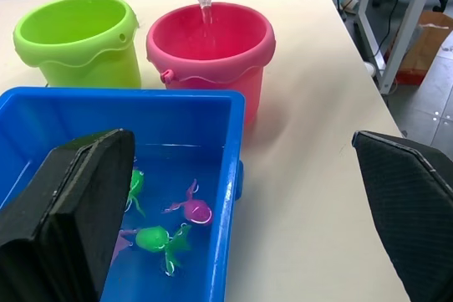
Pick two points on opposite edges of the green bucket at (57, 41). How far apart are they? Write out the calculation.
Actual span ≈ 10.4 cm
Edge pixels: (14, 41), (132, 41)
Span in pixels = 132 - 14 = 118 px
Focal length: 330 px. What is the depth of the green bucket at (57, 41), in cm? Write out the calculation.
Distance = focal length · actual span / span in pixels = 330 · 10.4 / 118 = 29.1 cm
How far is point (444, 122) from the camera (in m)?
1.279
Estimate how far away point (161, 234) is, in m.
0.228
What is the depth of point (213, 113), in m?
0.254
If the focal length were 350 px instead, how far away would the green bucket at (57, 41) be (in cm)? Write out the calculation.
Distance = focal length · actual span / span in pixels = 350 · 10.4 / 118 = 30.8 cm
